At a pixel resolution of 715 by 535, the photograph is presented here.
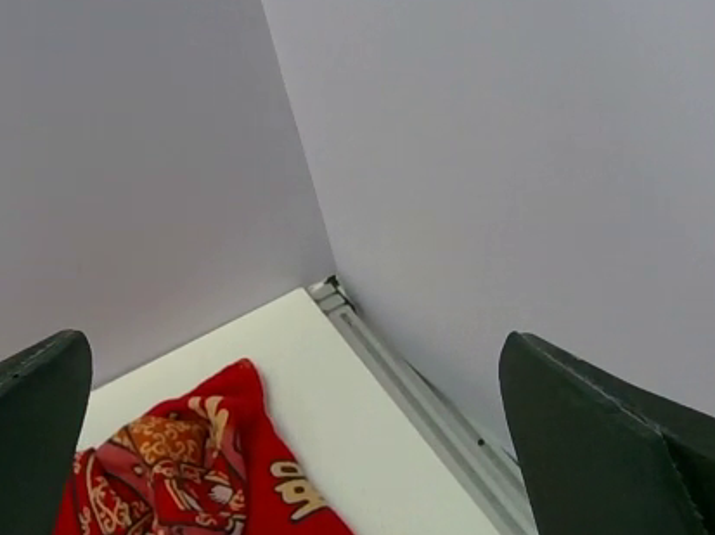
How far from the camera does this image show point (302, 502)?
0.668 metres

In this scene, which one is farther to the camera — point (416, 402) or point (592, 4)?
point (416, 402)

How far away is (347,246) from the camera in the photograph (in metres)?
0.880

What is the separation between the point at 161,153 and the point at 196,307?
23.8 centimetres

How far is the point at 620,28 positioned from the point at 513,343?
0.250 meters

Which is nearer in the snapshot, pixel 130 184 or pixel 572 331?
pixel 572 331

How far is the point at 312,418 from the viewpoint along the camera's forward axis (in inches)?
30.84

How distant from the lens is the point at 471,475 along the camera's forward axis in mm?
706

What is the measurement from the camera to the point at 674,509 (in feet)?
0.278

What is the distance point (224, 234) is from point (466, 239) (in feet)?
1.276

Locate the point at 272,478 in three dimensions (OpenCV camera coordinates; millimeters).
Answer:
(-87, 216, 688)

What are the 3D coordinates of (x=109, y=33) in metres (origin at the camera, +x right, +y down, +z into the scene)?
(-0.251, -0.237, 0.659)

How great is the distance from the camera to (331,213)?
87.6cm

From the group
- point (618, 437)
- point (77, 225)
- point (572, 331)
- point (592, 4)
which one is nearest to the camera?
point (618, 437)

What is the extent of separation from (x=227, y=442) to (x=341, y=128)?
349 mm

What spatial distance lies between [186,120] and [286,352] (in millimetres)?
319

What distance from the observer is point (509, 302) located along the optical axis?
565 millimetres

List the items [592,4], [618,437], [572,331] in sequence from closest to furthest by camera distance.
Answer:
[618,437]
[592,4]
[572,331]

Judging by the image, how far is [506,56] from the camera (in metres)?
0.418

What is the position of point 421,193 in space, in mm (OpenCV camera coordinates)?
(56, -66, 611)

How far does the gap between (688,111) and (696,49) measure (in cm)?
3.1

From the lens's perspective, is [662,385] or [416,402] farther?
[416,402]

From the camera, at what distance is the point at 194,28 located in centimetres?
69.7
